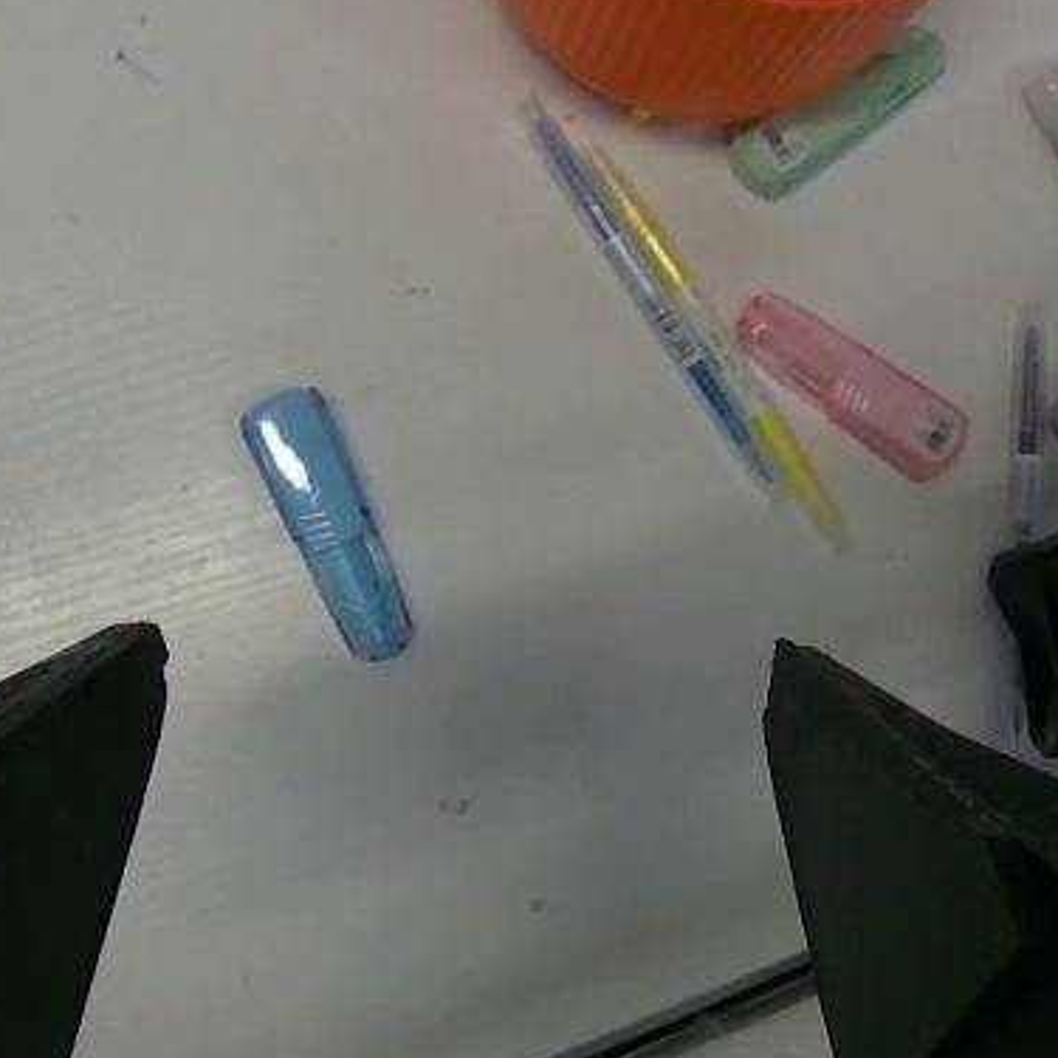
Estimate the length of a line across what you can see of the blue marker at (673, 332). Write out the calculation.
Real size ≈ 14.7 cm
Opposite edges: (526, 105), (773, 486)
Apparent size = √((773 − 526)² + (486 − 105)²) = 454 px
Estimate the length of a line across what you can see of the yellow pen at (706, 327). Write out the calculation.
Real size ≈ 15.1 cm
Opposite edges: (598, 151), (843, 547)
Apparent size = √((843 − 598)² + (547 − 151)²) = 466 px
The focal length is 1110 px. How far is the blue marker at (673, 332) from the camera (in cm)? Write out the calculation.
Depth = focal length × real size / apparent size = 1110 × 14.7 / 454 = 35.9 cm
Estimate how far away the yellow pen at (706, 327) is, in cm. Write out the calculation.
Depth = focal length × real size / apparent size = 1110 × 15.1 / 466 = 36.0 cm
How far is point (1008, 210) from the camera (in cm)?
38.1
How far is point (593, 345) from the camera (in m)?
0.356
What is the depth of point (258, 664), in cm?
33.3
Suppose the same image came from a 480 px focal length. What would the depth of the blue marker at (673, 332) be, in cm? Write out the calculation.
Depth = focal length × real size / apparent size = 480 × 14.7 / 454 = 15.5 cm
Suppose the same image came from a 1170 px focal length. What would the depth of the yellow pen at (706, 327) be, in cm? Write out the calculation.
Depth = focal length × real size / apparent size = 1170 × 15.1 / 466 = 37.9 cm
